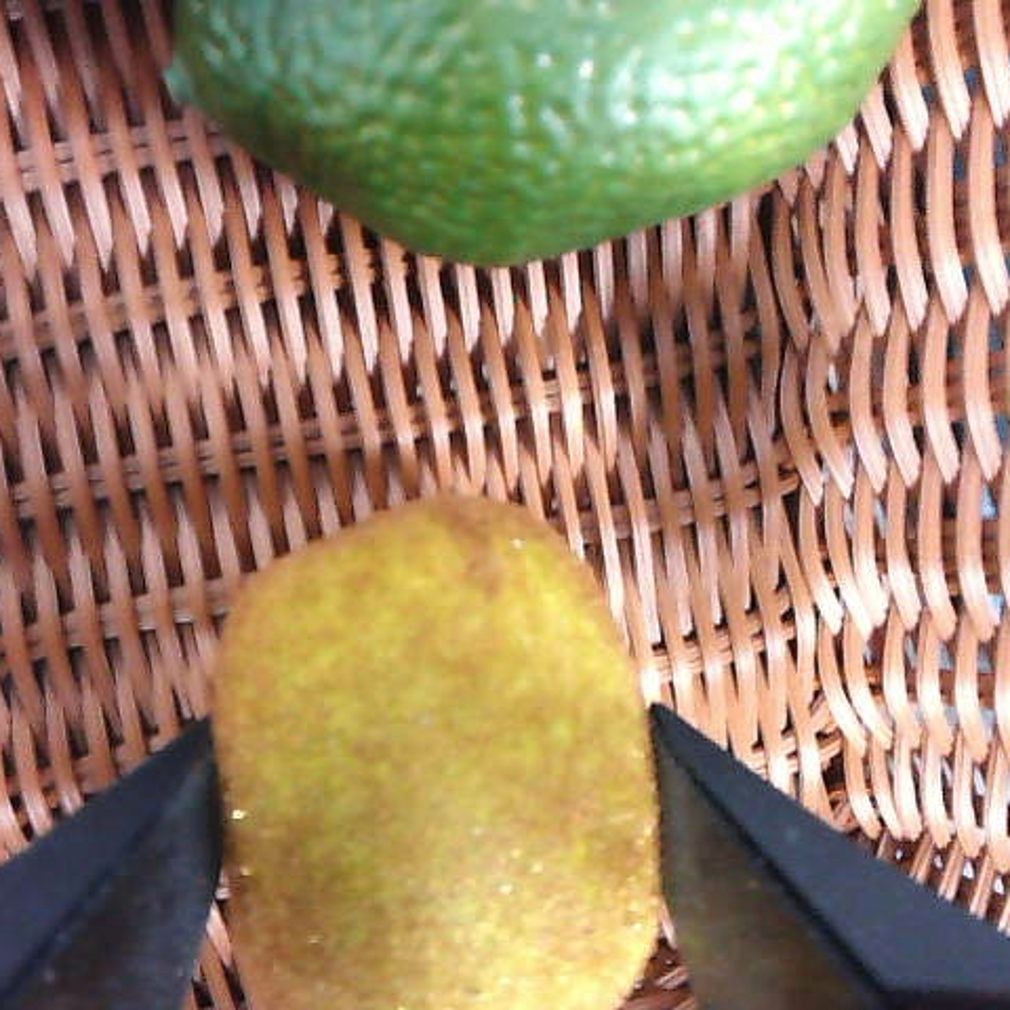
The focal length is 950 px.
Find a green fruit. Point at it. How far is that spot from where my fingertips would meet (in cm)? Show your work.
Where the fingertips would meet: pixel (448, 735), depth ≈ 12.3 cm
Green fruit: pixel (529, 104), depth ≈ 9.7 cm
Ahead = object depth − fingertip depth = 9.7 − 12.3 = -2.6 cm
Right of the fingertips ≈ 0.8 cm
Down from the fingertips ≈ -7.0 cm
Straight-line distance = √(ahead² + right² + down²) = √((-2.6)² + 0.8² + (-7.0)²) = 7.5 cm
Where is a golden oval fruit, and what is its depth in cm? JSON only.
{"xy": [436, 756], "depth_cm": 9.9}
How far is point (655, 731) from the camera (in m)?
0.113
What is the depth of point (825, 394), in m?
0.143
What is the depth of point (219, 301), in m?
0.138
